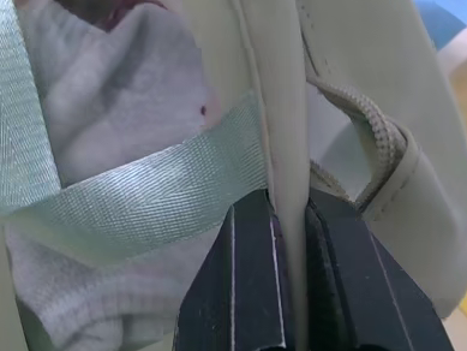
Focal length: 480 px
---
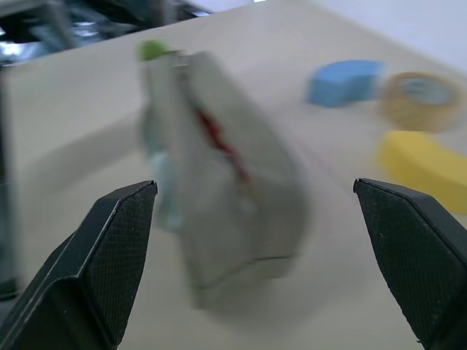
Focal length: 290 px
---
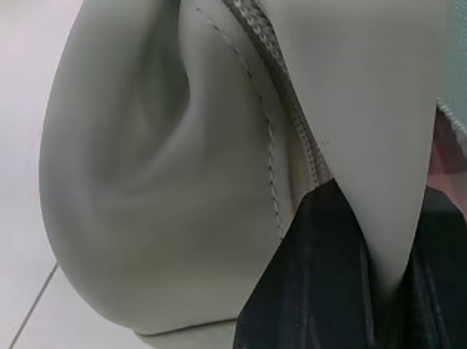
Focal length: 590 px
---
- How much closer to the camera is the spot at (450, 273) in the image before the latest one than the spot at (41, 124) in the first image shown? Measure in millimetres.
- 86 millimetres
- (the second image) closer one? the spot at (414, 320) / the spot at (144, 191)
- The spot at (414, 320)
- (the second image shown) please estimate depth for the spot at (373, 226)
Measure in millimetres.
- 90 millimetres
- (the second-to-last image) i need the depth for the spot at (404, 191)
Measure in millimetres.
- 80 millimetres
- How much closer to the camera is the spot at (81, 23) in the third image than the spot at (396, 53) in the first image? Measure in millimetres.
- 28 millimetres
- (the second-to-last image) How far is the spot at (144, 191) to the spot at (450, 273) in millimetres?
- 81 millimetres
